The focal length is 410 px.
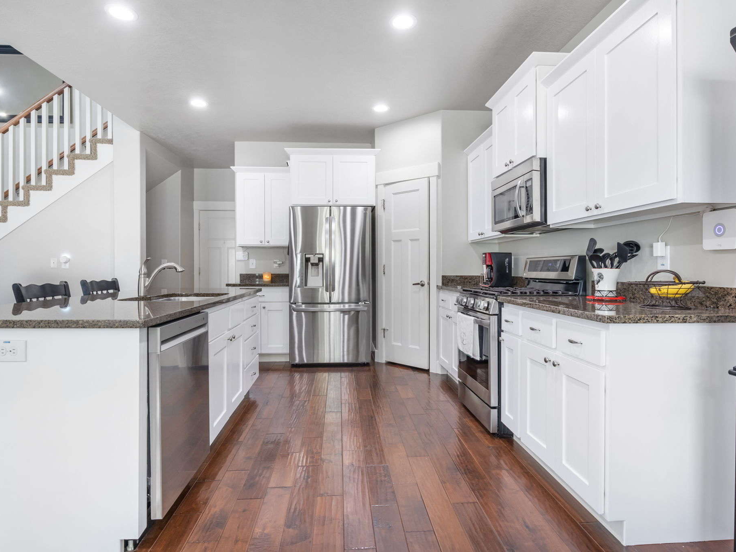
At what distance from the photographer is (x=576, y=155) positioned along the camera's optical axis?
2.17 meters

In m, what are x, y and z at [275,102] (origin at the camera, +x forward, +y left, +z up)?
(4.05, 0.92, 1.73)

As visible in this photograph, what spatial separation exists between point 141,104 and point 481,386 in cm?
417

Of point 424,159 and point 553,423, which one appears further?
point 424,159

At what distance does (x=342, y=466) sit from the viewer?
2.15m

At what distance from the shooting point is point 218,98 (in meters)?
3.95

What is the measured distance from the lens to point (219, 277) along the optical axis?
6.84 m

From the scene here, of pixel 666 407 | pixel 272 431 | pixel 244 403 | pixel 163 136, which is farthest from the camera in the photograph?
pixel 163 136

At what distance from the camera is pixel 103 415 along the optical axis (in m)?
1.47

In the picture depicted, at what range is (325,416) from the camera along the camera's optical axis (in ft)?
9.47

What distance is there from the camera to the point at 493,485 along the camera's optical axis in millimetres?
1963

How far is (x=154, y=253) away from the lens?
622 centimetres

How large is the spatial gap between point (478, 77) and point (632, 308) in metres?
2.63

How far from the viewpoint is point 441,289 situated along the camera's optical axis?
3978 millimetres

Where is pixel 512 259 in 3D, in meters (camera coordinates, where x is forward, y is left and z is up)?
(3.64, -1.29, 0.15)

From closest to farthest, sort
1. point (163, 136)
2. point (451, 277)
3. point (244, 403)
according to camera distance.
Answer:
point (244, 403)
point (451, 277)
point (163, 136)

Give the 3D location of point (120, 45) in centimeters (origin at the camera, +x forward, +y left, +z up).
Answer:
(302, 184, 171)

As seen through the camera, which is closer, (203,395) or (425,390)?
(203,395)

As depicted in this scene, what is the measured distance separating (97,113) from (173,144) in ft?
2.88

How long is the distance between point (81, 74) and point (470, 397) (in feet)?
13.5

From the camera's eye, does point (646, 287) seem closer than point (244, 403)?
Yes

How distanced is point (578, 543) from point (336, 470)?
1.11 m

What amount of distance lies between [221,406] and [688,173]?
8.23ft
